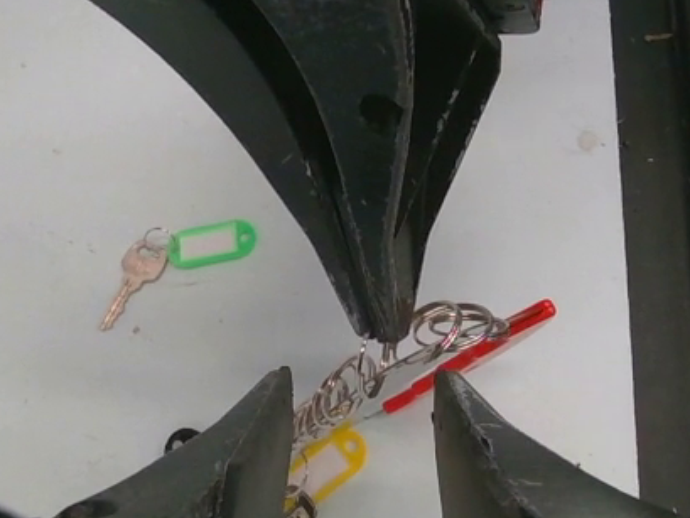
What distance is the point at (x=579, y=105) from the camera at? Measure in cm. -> Approximately 35.6 cm.
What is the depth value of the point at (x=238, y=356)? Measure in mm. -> Its depth is about 331 mm.
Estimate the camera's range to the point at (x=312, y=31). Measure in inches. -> Estimated at 4.0 in.
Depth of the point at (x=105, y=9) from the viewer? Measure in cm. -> Depth: 10.6 cm.
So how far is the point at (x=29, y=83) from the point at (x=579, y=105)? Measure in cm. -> Approximately 33.6 cm.
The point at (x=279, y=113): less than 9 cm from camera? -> no
